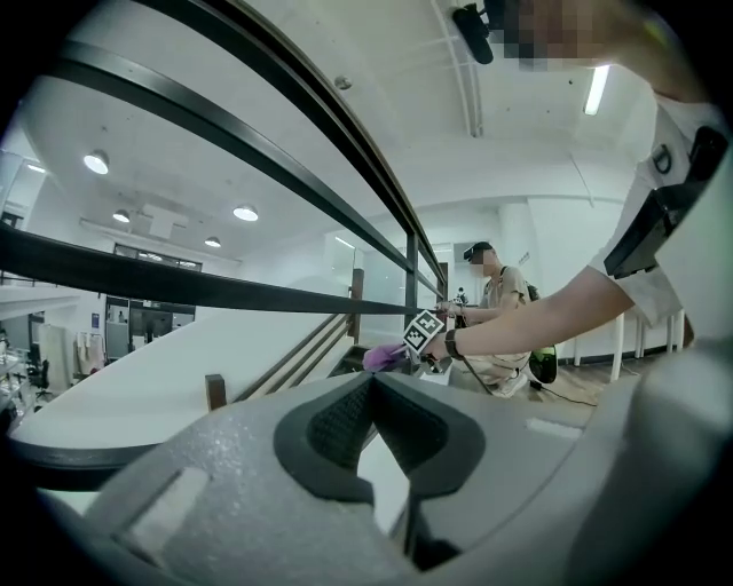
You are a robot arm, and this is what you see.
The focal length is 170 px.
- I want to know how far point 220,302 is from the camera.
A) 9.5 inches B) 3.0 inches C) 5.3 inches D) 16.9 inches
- C
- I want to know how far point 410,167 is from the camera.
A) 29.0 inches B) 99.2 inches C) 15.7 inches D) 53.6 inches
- B
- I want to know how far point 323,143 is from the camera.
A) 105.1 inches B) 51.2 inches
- A
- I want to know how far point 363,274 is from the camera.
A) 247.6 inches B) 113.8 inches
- B
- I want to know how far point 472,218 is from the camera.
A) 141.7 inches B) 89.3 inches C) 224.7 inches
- A
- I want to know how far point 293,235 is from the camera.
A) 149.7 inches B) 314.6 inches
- A
